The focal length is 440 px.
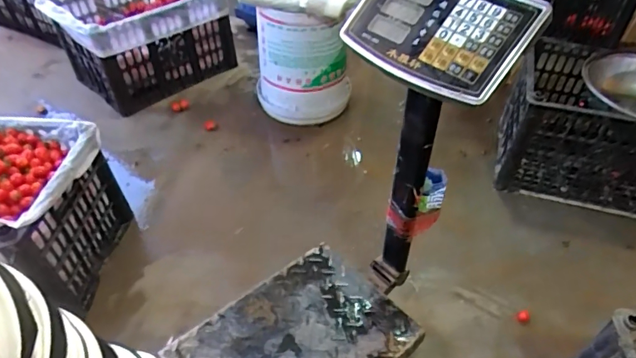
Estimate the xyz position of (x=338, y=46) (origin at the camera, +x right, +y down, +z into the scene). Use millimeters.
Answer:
(63, -380, 1324)

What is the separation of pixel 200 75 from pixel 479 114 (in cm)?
93.2

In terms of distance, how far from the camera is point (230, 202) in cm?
157.9

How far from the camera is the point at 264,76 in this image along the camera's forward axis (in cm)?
141.1

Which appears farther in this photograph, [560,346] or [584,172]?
[584,172]

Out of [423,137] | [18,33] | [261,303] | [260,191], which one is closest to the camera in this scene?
[423,137]

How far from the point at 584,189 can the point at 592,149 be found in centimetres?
13.8

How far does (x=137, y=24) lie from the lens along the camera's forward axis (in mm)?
1430

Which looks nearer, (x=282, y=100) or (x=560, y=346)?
(x=560, y=346)

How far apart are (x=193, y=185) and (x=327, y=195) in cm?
45.6

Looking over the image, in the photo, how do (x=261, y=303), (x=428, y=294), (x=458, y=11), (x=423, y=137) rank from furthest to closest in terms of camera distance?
(x=428, y=294)
(x=261, y=303)
(x=423, y=137)
(x=458, y=11)

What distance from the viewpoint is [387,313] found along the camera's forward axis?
2.778 ft

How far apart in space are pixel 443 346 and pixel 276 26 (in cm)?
94.4

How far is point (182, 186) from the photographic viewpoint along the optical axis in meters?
1.553

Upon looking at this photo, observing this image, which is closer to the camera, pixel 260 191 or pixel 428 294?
pixel 428 294

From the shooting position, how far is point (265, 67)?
1394 millimetres

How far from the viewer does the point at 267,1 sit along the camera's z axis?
1.210 metres

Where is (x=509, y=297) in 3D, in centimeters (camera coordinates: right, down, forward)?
(44.1, 27.3, 97.8)

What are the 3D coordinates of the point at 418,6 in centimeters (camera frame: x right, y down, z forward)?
(13.4, -22.8, 60.4)

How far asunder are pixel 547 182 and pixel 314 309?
0.775 metres

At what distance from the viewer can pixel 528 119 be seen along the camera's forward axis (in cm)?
107.5

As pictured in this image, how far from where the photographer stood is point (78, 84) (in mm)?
1678

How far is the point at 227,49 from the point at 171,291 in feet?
3.003
